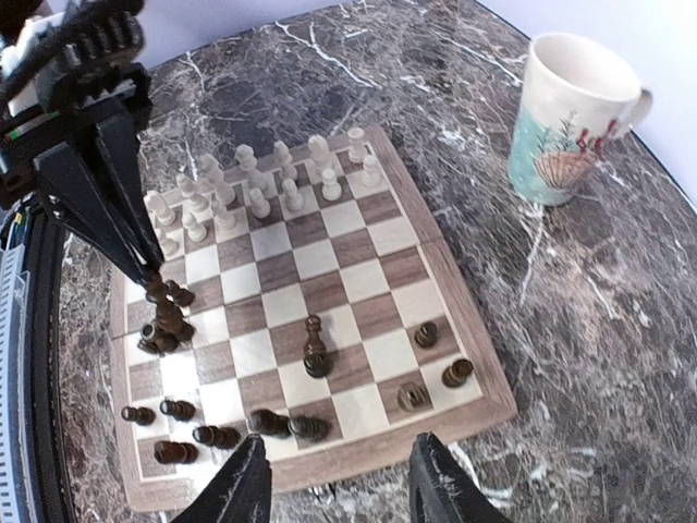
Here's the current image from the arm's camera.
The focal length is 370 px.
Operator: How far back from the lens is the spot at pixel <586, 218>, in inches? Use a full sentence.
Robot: From the lens, the spot at pixel <586, 218> is about 11.9 inches away.
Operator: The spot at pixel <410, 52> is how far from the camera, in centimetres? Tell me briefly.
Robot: The depth of the spot at pixel <410, 52> is 45.4 centimetres.
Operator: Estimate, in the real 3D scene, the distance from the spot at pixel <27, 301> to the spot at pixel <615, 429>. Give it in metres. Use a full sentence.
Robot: From the spot at pixel <27, 301> to the spot at pixel <615, 429> it is 0.597 metres.
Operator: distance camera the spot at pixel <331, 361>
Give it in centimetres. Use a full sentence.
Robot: The spot at pixel <331, 361> appears at a camera distance of 24.8 centimetres.
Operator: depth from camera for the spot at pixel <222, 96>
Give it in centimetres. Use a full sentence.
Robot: The camera sees the spot at pixel <222, 96> at a depth of 45.2 centimetres.
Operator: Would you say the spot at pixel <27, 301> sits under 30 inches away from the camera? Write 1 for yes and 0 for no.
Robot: 1
